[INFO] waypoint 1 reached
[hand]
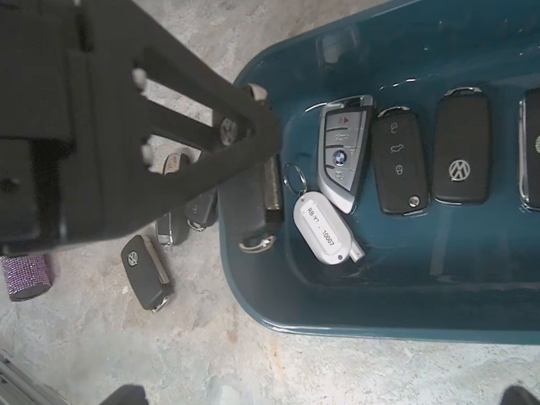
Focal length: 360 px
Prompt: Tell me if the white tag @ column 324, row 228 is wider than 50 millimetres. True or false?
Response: false

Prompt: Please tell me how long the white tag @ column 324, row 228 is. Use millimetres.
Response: 54 millimetres

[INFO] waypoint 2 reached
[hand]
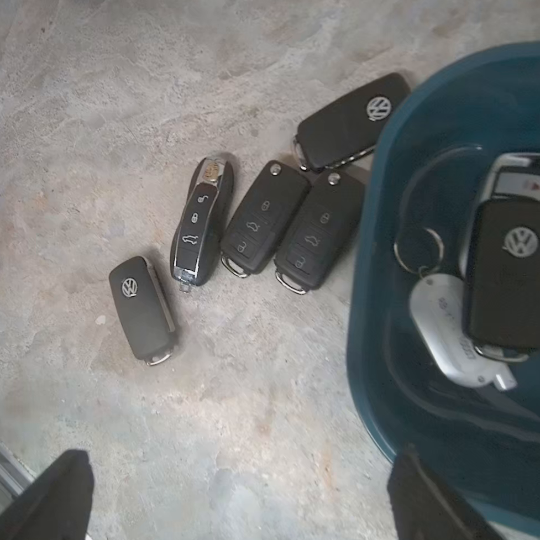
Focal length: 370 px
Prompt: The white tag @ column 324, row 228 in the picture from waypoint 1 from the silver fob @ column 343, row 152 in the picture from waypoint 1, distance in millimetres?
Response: 52 millimetres

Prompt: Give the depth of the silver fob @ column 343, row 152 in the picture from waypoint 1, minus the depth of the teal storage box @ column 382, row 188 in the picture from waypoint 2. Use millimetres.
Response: 99 millimetres

